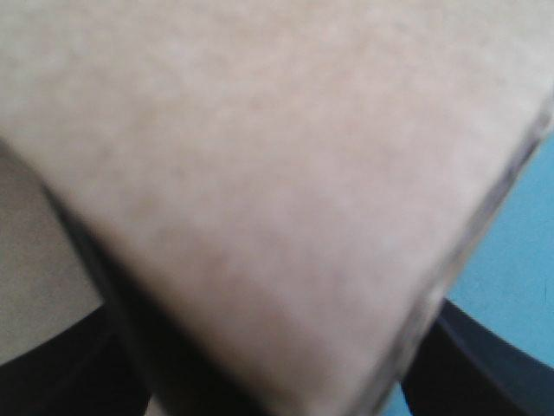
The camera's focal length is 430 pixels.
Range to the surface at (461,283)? 219 mm, roughly.
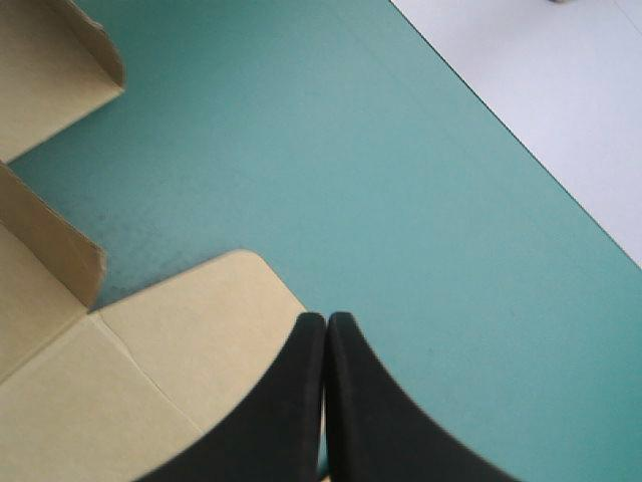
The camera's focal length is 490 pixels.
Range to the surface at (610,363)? 454 mm, roughly.
